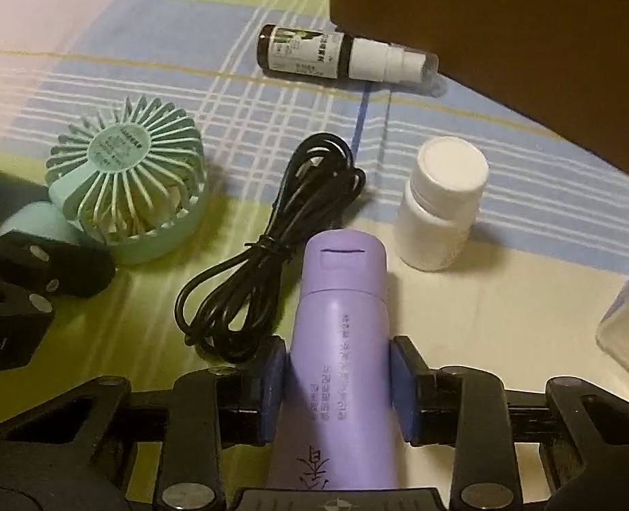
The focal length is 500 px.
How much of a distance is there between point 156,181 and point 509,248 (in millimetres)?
138

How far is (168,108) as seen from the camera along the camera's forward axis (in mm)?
189

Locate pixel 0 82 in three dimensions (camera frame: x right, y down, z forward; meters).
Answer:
(-0.184, -0.098, 0.245)

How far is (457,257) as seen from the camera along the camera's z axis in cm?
19.4

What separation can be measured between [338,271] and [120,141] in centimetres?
9.7

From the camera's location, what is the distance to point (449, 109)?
238mm

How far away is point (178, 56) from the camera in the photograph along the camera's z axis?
0.257 metres

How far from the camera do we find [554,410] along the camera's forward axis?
8.0 centimetres

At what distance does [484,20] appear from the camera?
8.28 inches

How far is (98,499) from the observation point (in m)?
0.056

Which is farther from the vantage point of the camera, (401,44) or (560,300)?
(401,44)

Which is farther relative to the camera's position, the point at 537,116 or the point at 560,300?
the point at 537,116

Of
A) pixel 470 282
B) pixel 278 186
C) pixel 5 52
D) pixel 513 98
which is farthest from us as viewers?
pixel 5 52

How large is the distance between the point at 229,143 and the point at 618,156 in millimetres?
186

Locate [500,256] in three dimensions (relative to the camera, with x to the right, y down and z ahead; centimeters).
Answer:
(7.4, 0.1, 19.4)

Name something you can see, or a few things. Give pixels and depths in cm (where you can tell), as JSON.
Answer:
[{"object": "purple tube", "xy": [338, 335], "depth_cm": 13.2}, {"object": "coiled black cable", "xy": [263, 259]}, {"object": "brown open box", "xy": [576, 26], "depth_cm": 18.2}, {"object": "dark spray bottle", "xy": [338, 58], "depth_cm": 23.3}, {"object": "white pill bottle", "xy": [441, 212], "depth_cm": 16.1}]

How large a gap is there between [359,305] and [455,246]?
0.058 meters

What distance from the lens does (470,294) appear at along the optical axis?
18.5 cm
